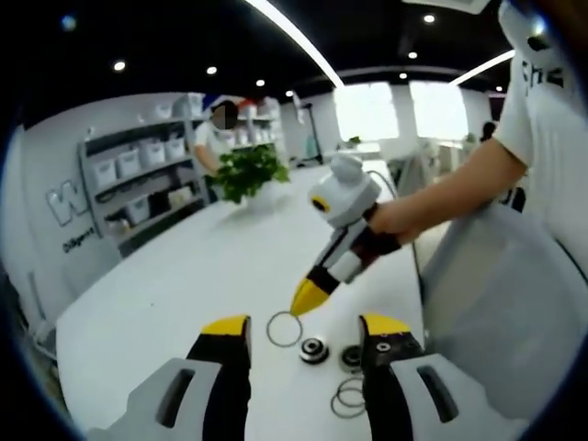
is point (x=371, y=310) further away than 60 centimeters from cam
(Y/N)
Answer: N
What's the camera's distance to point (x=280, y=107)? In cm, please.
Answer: 475.2 centimeters
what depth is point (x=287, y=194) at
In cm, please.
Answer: 108.8 centimeters
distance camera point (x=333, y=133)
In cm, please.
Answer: 477.8 centimeters
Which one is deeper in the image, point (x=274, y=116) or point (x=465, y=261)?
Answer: Point (x=274, y=116)
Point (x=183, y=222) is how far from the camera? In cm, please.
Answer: 102.8 centimeters
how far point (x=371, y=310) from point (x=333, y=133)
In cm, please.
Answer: 525.7 centimeters
